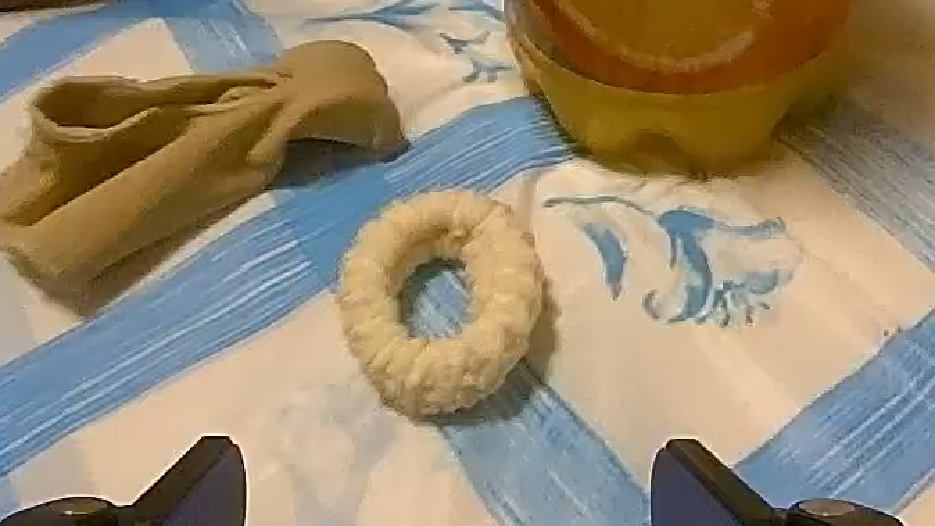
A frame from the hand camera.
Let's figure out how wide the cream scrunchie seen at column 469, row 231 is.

4.3 cm

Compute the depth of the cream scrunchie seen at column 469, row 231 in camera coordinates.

21.9 cm

